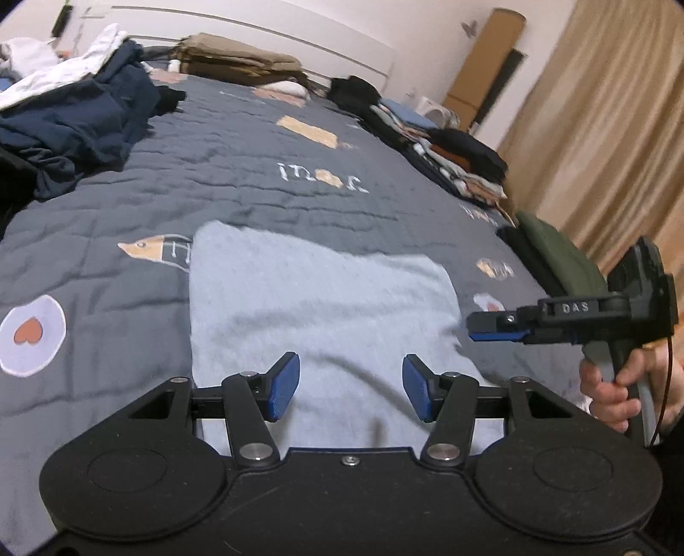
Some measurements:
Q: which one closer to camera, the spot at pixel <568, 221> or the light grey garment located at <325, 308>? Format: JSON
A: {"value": "light grey garment located at <325, 308>"}
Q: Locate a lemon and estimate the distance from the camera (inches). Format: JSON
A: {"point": null, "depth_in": null}
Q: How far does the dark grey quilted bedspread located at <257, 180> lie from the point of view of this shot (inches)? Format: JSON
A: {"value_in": 18.0}
